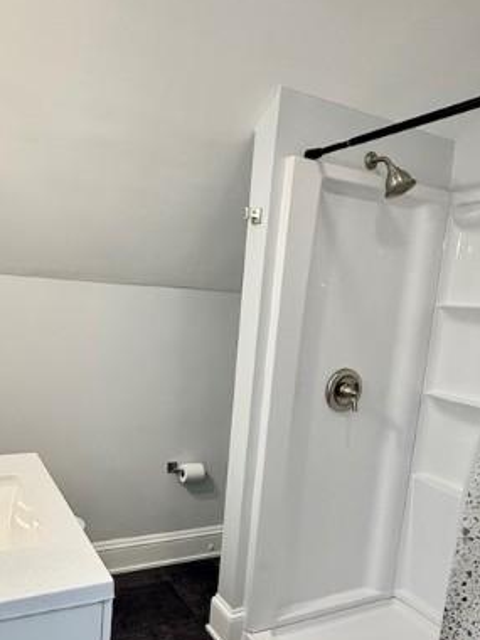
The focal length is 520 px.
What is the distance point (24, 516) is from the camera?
1.16 meters

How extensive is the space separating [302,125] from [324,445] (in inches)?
47.9

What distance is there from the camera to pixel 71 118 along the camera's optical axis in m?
1.79

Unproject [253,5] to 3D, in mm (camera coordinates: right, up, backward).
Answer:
(21, 890, -1673)

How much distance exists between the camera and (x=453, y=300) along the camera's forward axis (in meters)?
2.32

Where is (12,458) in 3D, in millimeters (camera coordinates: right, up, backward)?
(-701, -432, -1471)

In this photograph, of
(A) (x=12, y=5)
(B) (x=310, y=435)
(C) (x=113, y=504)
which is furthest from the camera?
(C) (x=113, y=504)

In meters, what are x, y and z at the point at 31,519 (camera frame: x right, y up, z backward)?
(-0.50, -0.48, -1.13)

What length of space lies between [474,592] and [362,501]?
941mm

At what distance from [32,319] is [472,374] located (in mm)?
1895

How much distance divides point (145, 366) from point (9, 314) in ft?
2.25

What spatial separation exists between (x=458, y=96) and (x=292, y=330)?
3.60ft

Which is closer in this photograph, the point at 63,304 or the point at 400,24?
the point at 400,24

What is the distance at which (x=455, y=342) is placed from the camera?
2313 mm

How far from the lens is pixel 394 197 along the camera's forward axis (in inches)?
86.6

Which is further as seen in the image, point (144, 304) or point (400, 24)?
point (144, 304)

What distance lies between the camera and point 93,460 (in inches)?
95.6

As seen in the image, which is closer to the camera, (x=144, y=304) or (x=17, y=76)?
(x=17, y=76)

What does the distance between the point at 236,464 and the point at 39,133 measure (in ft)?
4.59

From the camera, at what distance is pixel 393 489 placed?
2.35 metres

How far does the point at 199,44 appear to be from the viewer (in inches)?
67.8

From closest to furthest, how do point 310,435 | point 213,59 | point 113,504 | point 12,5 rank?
point 12,5 → point 213,59 → point 310,435 → point 113,504

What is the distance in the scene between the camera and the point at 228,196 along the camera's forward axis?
227cm
